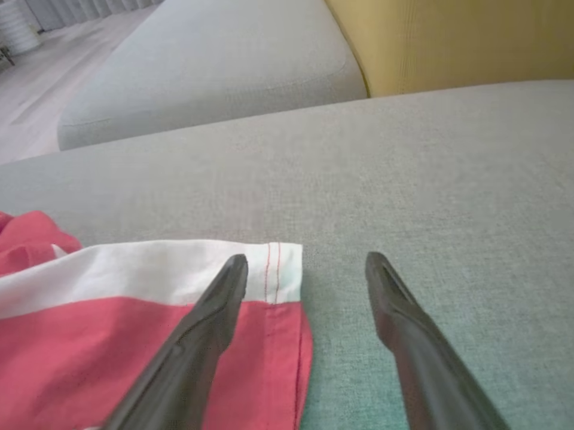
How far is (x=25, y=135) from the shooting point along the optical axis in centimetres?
141.5

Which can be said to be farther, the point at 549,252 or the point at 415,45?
the point at 415,45

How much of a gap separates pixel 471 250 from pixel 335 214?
0.08 meters

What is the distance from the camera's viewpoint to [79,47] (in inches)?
95.86

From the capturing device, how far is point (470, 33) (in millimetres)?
368

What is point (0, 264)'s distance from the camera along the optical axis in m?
0.14

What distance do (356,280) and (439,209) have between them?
0.255ft

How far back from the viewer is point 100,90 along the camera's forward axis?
544 millimetres

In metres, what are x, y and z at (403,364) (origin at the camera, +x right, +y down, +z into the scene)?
(0.030, 0.038, 0.071)

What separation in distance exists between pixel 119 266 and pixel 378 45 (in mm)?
476

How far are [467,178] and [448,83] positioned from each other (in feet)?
0.92

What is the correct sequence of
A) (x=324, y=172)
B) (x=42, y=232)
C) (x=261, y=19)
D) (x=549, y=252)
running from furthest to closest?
(x=261, y=19)
(x=324, y=172)
(x=42, y=232)
(x=549, y=252)

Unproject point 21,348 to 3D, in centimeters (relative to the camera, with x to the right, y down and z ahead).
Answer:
(-10.8, 5.4, 11.6)

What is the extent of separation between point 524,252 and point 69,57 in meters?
2.98

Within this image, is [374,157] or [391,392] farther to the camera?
[374,157]

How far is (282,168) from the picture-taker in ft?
0.80

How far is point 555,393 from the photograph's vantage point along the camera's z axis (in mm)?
111

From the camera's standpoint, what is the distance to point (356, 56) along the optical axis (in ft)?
1.84

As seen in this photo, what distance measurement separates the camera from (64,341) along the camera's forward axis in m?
0.11

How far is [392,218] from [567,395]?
12.1cm

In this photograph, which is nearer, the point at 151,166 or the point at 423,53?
the point at 151,166

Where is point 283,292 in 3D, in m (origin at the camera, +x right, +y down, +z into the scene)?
(-0.002, 0.038, 0.140)

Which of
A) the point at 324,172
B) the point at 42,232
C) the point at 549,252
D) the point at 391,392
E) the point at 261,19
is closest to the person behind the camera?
the point at 391,392
